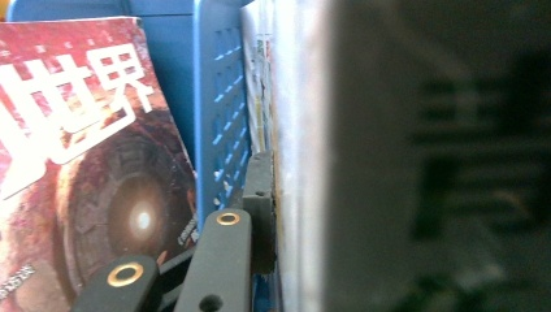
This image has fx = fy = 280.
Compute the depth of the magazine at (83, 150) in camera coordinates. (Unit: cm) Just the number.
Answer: 13
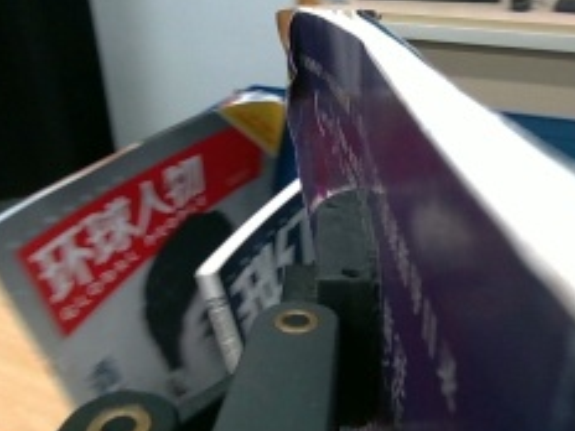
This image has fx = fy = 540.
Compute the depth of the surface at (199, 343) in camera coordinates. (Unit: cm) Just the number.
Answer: 36
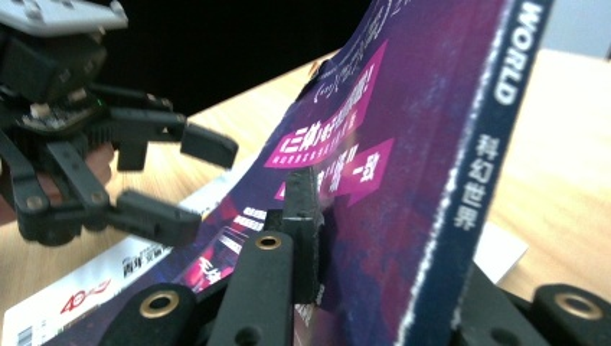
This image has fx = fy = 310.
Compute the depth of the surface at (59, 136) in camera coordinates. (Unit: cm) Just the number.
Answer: 16
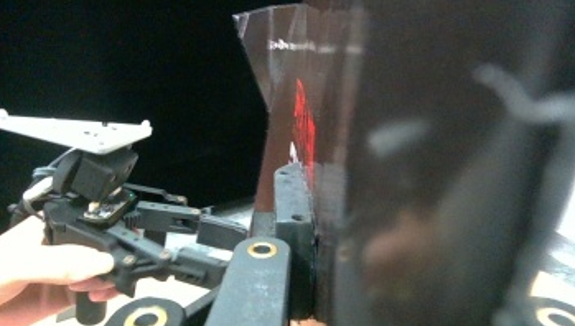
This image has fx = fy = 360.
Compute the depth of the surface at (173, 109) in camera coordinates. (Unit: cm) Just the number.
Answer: 128
